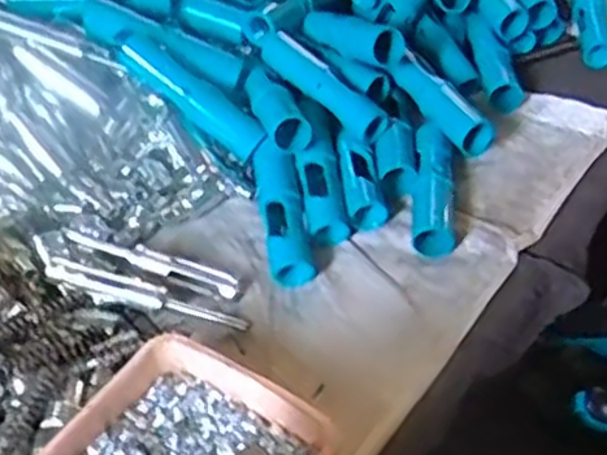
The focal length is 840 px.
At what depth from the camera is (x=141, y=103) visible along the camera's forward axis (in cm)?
67.2

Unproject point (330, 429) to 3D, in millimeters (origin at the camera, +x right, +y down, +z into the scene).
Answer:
(15, 113, 463)

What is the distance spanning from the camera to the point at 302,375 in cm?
54.2

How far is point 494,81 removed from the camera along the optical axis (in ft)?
2.281

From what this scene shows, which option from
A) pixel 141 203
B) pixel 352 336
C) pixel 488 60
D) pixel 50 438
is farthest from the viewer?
pixel 488 60

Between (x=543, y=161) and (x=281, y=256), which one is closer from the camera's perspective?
(x=281, y=256)

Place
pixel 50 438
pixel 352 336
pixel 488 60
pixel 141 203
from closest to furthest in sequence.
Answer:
1. pixel 50 438
2. pixel 352 336
3. pixel 141 203
4. pixel 488 60

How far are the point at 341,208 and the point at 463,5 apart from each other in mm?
256

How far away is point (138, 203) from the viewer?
0.639 m

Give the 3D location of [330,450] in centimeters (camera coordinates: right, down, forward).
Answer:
(1.5, 12.4, 46.4)

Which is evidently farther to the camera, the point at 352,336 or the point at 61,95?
the point at 61,95

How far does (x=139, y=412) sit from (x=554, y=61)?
0.479 meters

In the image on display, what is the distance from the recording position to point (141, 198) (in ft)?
2.102

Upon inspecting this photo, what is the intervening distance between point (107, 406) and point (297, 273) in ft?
0.506

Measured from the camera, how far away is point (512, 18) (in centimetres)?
72.9

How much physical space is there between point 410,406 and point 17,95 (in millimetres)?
371

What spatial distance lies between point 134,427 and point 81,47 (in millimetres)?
317

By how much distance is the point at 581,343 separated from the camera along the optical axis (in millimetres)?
755

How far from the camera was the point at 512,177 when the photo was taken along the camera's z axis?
25.88 inches

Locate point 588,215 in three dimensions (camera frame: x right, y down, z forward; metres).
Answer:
(0.219, -0.010, 0.630)

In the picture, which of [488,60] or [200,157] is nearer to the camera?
[200,157]

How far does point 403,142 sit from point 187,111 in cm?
16.7

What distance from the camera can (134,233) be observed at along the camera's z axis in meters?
0.630
